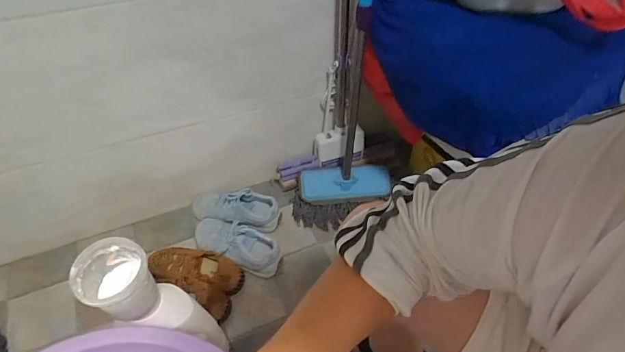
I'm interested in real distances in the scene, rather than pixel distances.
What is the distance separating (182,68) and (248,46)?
0.14 metres

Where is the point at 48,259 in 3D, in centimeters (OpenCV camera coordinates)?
(-64.8, 20.5, 93.8)

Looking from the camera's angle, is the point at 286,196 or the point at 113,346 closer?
the point at 113,346

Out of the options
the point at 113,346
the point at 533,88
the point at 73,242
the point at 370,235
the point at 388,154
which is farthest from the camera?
the point at 388,154

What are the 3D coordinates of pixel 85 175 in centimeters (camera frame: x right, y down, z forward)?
(-52.1, -0.1, 87.7)

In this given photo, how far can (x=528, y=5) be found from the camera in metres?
0.67

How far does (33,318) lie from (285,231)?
58.9cm

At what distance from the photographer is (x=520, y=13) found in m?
0.68

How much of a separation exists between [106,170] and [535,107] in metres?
0.90

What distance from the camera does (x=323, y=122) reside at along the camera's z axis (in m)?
1.02

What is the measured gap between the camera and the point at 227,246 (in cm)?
89.2

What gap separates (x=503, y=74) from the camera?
0.66 meters

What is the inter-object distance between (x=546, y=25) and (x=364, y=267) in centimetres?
58.1

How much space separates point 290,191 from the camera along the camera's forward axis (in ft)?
3.48

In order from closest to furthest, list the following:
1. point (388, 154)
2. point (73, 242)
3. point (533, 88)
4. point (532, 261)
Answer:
point (532, 261) → point (533, 88) → point (73, 242) → point (388, 154)

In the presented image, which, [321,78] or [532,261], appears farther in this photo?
[321,78]

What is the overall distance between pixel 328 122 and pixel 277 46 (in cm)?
27.0

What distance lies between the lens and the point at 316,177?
1042 mm

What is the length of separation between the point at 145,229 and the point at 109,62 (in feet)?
1.57

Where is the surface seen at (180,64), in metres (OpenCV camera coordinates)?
(-0.266, -0.224, 0.770)

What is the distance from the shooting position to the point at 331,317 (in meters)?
0.34

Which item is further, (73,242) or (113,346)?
(73,242)

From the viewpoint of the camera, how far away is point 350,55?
0.85 meters
